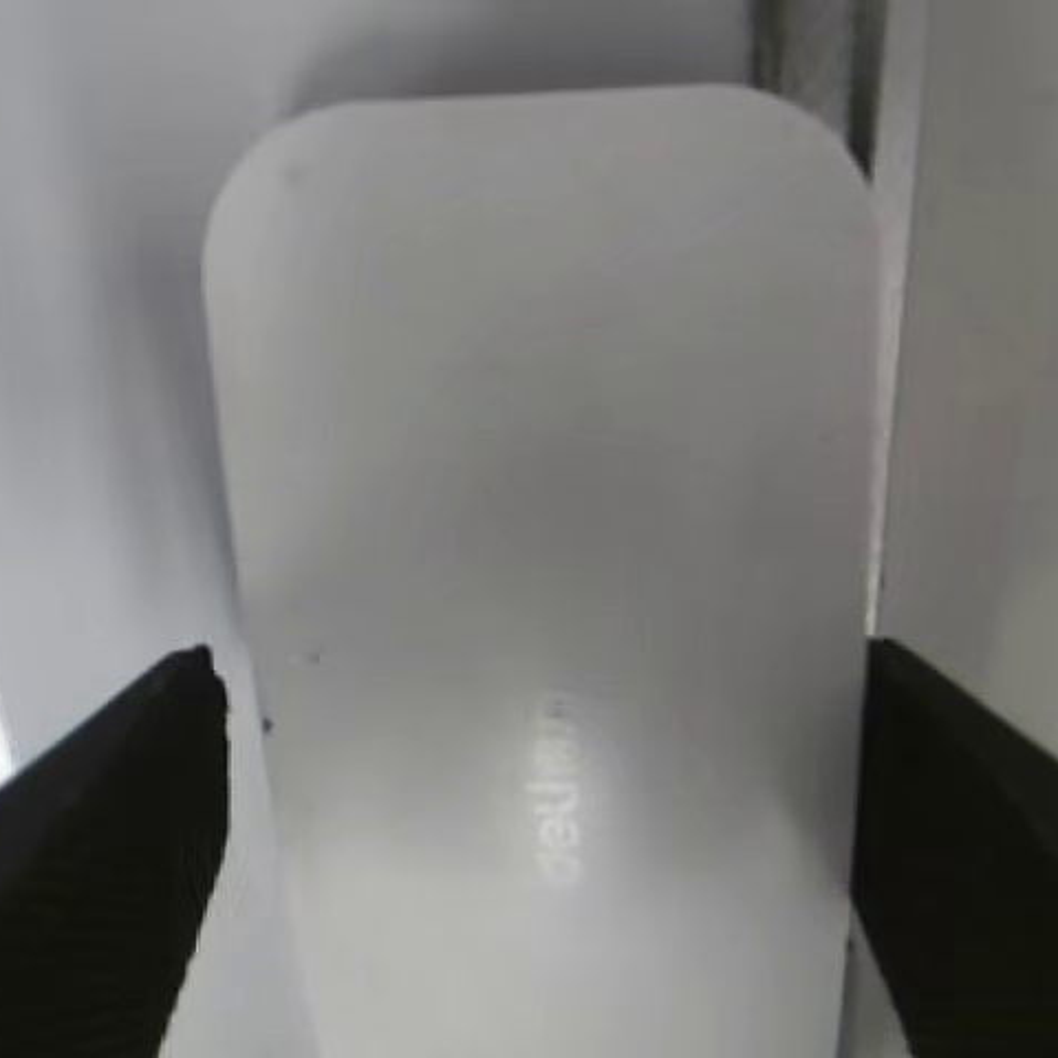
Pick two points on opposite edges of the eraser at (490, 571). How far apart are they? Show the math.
Physical span ~ 5.9 cm
Edge pixels: (239, 571), (865, 571)
Span in pixels = 865 - 239 = 626 px
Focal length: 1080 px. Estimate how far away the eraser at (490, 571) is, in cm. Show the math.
Distance from the camera = focal length * physical span / span in pixels = 1080 * 5.9 / 626 = 10.2 cm
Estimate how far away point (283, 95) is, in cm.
12.0
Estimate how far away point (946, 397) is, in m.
0.139
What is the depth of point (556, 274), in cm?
9.3
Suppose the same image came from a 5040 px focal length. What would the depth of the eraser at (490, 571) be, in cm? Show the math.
Distance from the camera = focal length * physical span / span in pixels = 5040 * 5.9 / 626 = 47.5 cm
